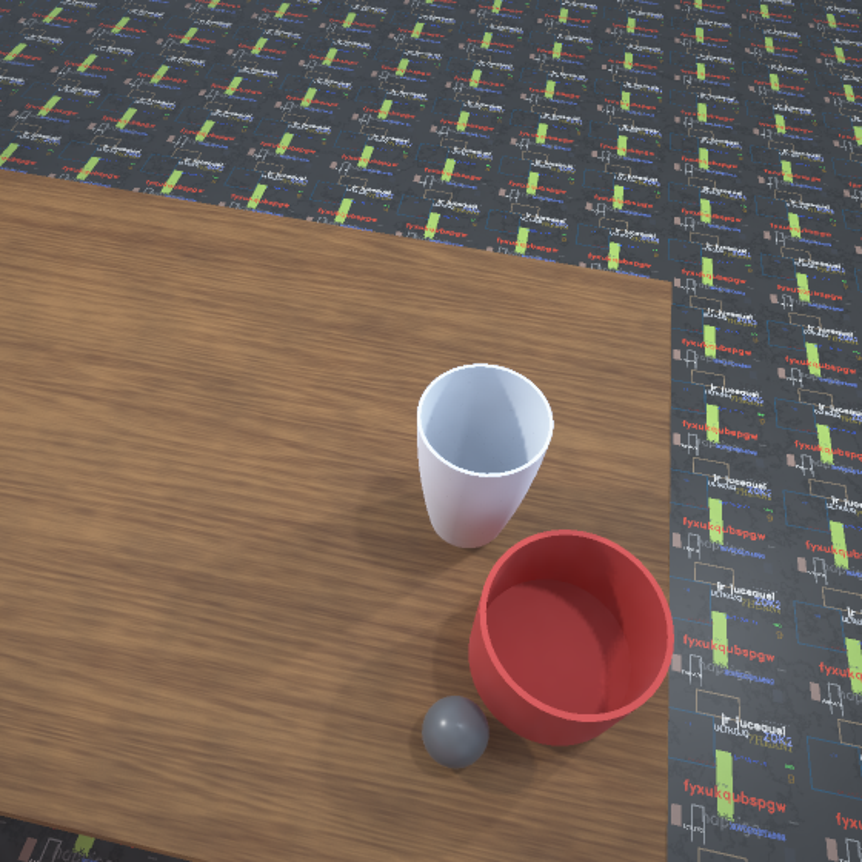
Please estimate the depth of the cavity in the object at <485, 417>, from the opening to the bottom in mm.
118
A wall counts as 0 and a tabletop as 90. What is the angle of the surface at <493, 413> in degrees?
4
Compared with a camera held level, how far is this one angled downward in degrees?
57
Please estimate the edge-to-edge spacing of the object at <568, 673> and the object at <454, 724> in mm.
8
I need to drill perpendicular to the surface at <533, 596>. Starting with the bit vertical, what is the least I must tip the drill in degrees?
0
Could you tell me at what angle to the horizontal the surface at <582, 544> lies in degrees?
88
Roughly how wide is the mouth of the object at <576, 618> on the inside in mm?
103
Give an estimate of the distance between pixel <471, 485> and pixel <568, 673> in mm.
151
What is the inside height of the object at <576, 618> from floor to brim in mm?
73
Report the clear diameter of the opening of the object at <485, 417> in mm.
76
